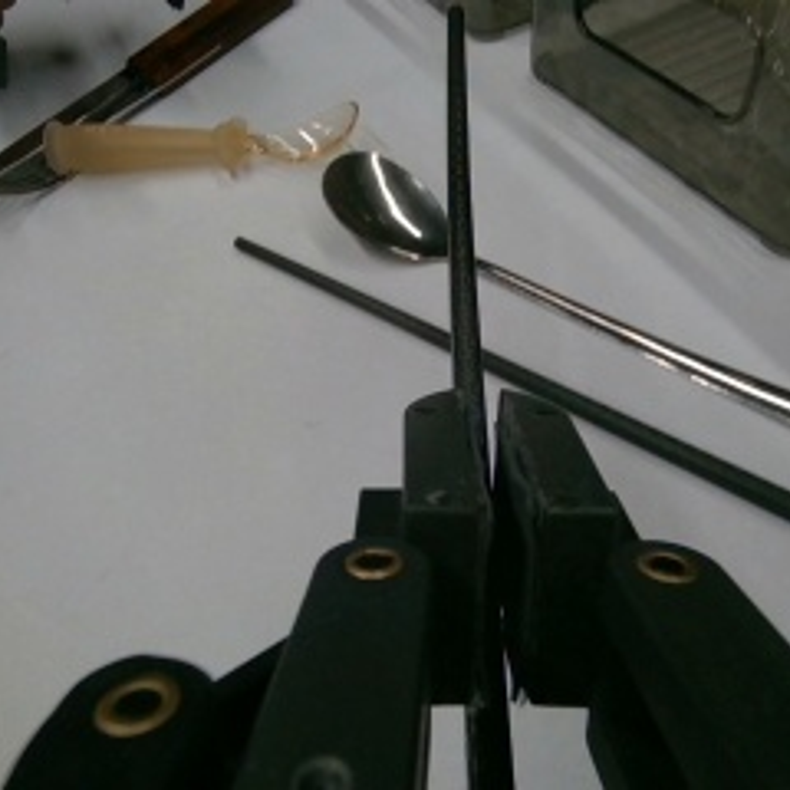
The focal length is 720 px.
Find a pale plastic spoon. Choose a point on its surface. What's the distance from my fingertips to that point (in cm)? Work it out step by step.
Where the fingertips would meet: at (463, 449), depth: about 11.2 cm
Pale plastic spoon: at (87, 146), depth: about 27.9 cm
Ahead = object depth - fingertip depth = 27.9 - 11.2 = 16.7 cm
Right of the fingertips: about -13.4 cm
Down from the fingertips: about -10.7 cm
Total distance = sqrt(ahead^2 + right^2 + down^2) = sqrt(16.7^2 + (-13.4)^2 + (-10.7)^2) = 23.9 cm
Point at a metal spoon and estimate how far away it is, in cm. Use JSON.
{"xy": [380, 202], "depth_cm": 23.8}
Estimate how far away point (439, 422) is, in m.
0.095
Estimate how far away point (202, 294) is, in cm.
24.3
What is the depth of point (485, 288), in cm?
23.0
